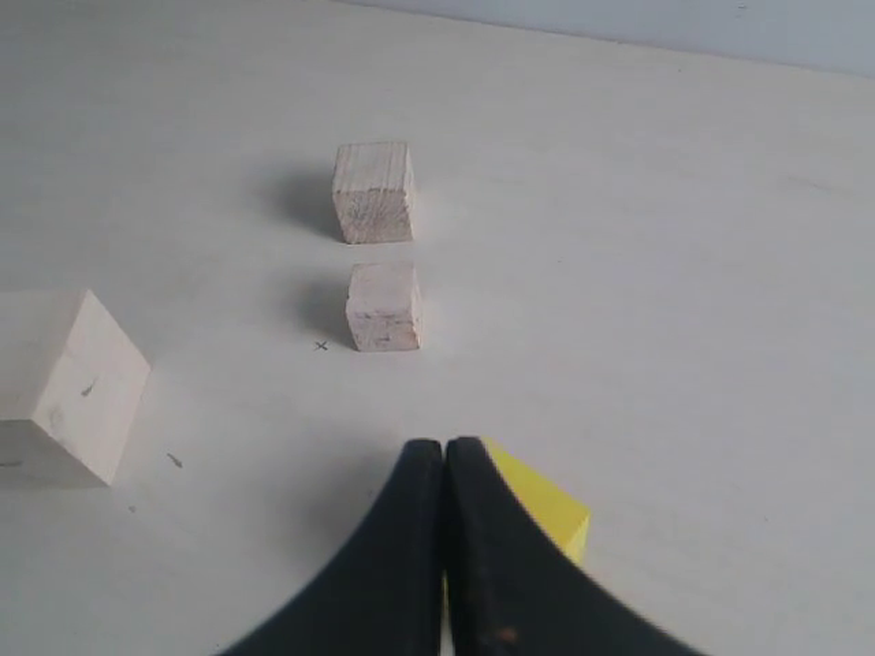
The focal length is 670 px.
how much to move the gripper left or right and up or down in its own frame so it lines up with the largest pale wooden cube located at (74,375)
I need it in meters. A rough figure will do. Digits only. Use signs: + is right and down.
(-0.19, 0.09)
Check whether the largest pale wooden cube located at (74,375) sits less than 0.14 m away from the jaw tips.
No.
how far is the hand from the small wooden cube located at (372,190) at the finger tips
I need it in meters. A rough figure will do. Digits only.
0.34
